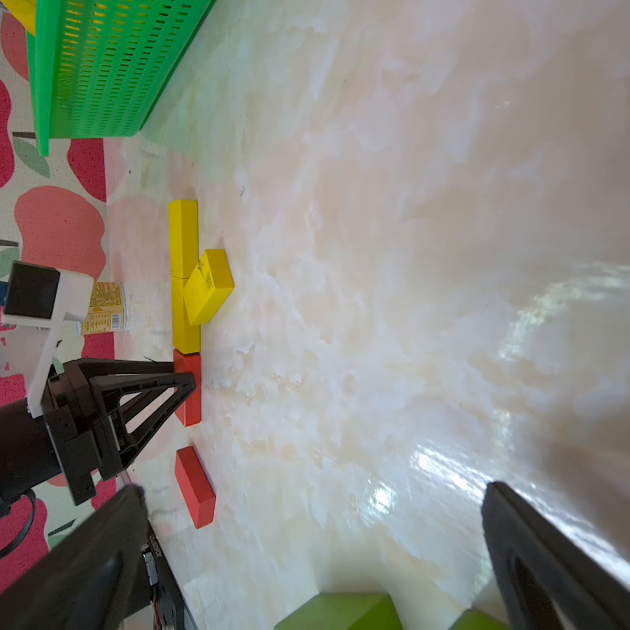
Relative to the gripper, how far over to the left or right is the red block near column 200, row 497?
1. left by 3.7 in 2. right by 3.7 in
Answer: 1
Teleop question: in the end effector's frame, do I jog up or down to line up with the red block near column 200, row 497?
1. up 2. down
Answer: 2
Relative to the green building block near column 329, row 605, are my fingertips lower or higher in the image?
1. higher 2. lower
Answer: 1
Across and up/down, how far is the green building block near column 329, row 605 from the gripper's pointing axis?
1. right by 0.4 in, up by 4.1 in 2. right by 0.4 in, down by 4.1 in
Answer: 2
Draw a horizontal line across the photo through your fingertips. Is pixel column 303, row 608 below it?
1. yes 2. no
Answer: 1
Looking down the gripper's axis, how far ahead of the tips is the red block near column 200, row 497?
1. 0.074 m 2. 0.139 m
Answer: 2
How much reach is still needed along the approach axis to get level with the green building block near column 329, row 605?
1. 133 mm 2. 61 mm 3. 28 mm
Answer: 3
